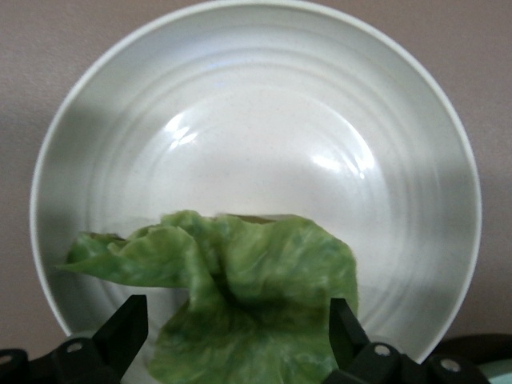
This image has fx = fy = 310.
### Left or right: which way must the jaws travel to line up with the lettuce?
Right.

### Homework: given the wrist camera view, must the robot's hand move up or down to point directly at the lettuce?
Up.

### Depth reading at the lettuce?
Approx. 5.8 in.

